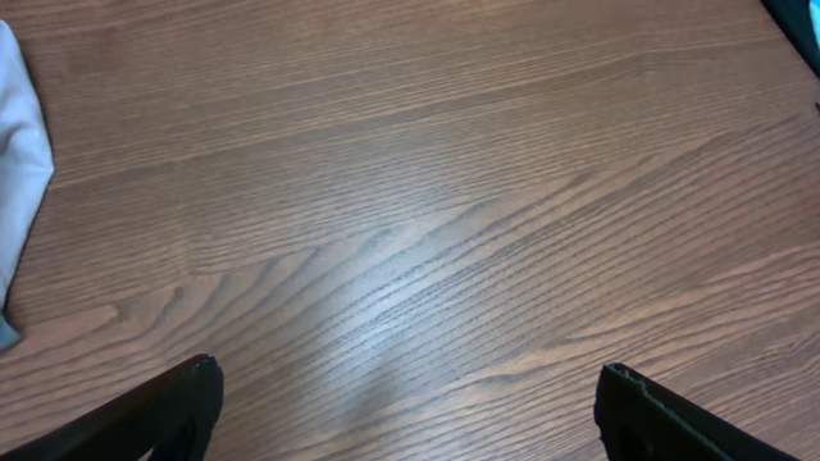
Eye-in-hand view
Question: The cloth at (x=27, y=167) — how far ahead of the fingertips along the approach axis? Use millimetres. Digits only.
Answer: 188

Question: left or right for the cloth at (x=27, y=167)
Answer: left

